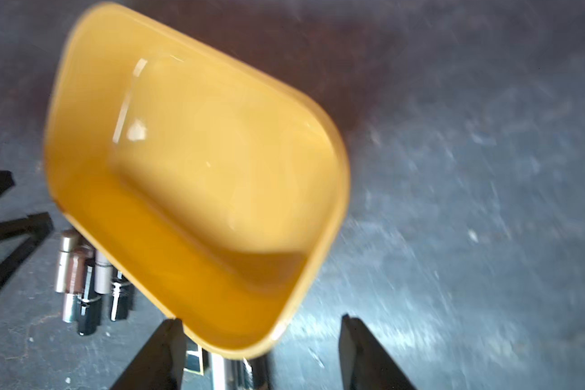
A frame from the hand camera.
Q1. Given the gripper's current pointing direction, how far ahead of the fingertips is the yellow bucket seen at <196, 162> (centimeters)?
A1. Close to 18.2 centimeters.

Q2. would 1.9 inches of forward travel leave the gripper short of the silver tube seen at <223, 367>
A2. yes

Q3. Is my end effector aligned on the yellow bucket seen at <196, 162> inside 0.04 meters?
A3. no

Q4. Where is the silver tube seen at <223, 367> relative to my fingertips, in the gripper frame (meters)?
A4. Shift 0.030 meters left, 0.164 meters down and 0.092 meters forward.

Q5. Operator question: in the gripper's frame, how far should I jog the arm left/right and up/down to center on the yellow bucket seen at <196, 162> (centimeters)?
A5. It's 5.7 centimeters left and 3.2 centimeters down.

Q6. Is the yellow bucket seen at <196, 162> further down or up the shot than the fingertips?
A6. The yellow bucket seen at <196, 162> is further up in the shot.

